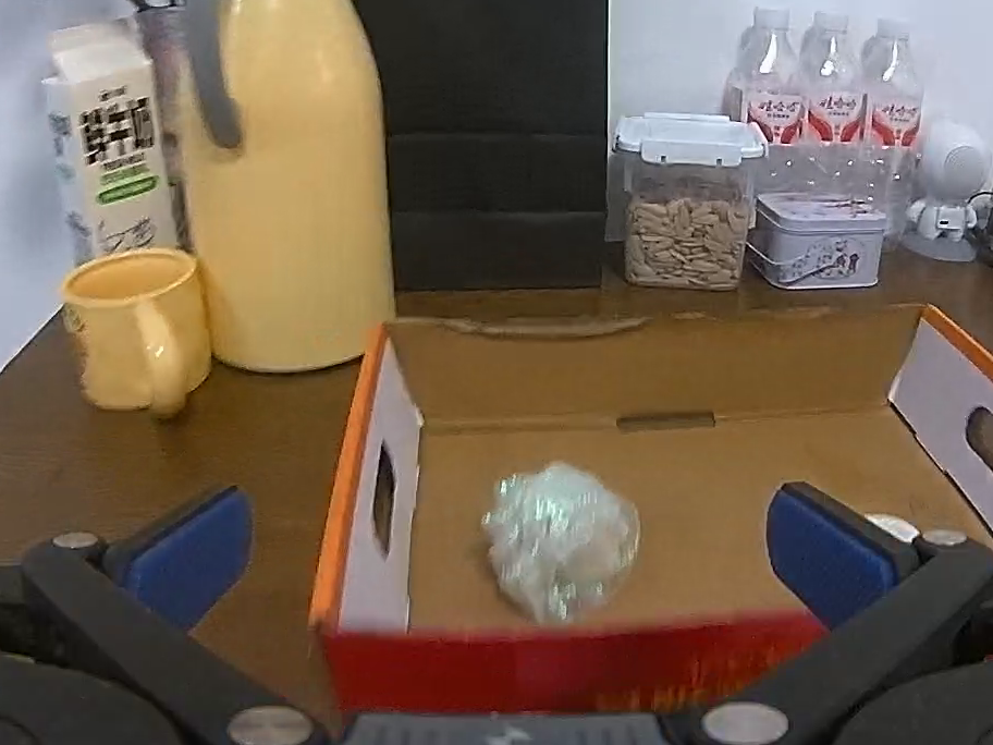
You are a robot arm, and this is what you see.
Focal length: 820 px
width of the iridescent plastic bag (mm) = 62
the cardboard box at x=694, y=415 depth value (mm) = 464
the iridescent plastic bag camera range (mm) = 309
